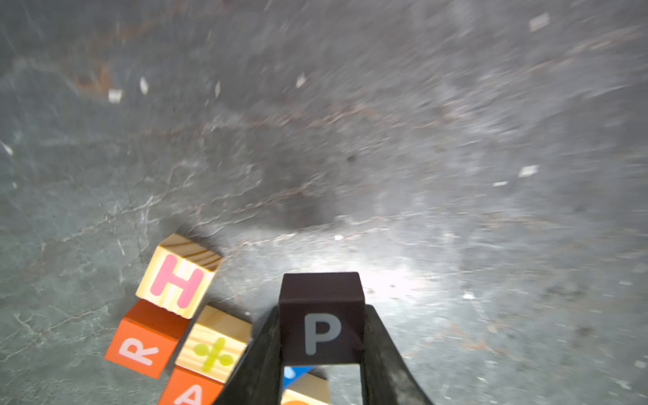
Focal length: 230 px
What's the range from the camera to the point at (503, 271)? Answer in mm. I'd say 141 millimetres.
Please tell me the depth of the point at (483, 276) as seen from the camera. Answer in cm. 14.1 centimetres, roughly.
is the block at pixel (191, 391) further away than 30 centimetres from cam nope
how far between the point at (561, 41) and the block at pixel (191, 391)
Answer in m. Around 0.263 metres.
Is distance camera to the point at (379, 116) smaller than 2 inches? nope
